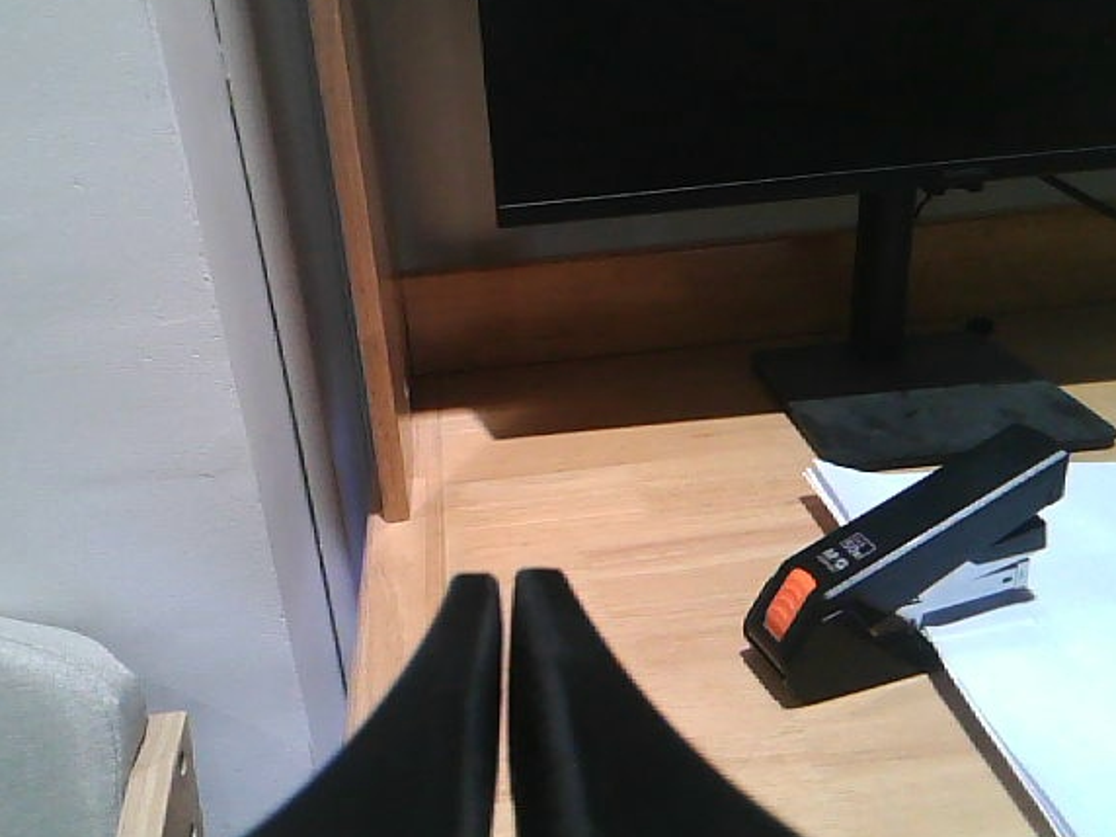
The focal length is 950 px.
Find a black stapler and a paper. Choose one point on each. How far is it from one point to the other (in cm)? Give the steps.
Black stapler: at (841, 613), depth ≈ 39.6 cm
Paper: at (1048, 668), depth ≈ 39.6 cm
Difference across the image ≈ 8.8 cm
Depth difference = 39.6 − 39.6 = 0.0 cm
Straight-line distance = √(difference across the image² + depth difference²) = √(8.8² + 0.0²) = 8.8 cm
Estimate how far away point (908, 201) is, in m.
0.61
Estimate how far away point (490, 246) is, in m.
0.73
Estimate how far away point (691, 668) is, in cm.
42.3
